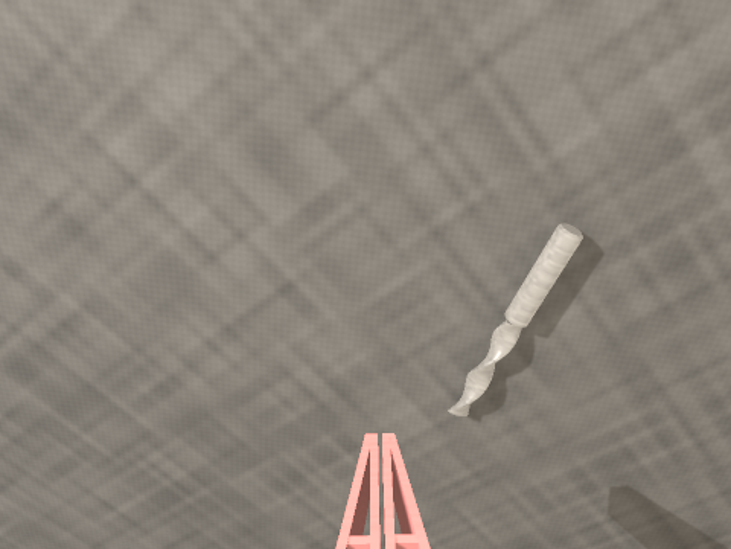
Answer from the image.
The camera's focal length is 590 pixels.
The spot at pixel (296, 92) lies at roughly fifteen centimetres from the camera.
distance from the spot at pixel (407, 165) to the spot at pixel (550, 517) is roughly fifteen centimetres
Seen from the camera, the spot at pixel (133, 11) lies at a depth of fourteen centimetres.
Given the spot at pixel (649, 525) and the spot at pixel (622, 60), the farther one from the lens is the spot at pixel (649, 525).
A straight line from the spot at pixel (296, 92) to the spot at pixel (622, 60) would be eight centimetres long.
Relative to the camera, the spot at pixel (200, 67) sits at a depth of fifteen centimetres.
